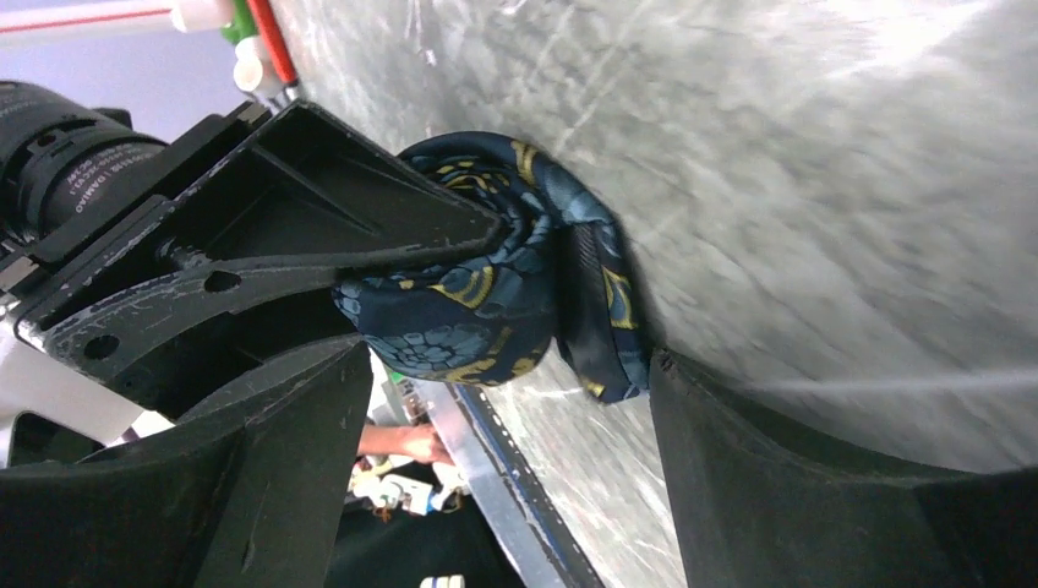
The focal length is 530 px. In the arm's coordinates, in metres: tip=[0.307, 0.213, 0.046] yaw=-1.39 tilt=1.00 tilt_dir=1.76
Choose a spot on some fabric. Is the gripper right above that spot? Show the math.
Fabric: pixel (455, 321)
Where the gripper would land: (578, 320)
Gap right in the picture ≈ -0.015 m
Gap up in the picture ≈ 0.006 m
Picture right, in the arm's axes = (cos(yaw), sin(yaw)) = (cos(-1.39), sin(-1.39)) = (0.180, -0.984)
Picture up, in the arm's axes = (-sin(yaw), cos(yaw)) = (0.984, 0.180)
Move = gap right * picture right + gap up * picture up = -0.015 * (0.180, -0.984) + 0.006 * (0.984, 0.180) = (0.003, 0.016) m
New position = tip + move = (0.307, 0.213) + (0.003, 0.016) = (0.310, 0.229) m
Length of the move = sqrt(0.003^2 + 0.016^2) = 0.016 m
Lined up (within 0.02 m)? 0.016 < 0.02, so yes
